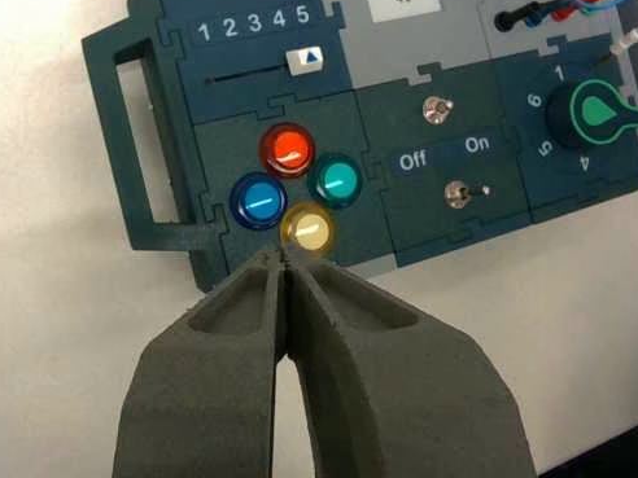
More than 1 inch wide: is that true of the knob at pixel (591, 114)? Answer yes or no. Yes.
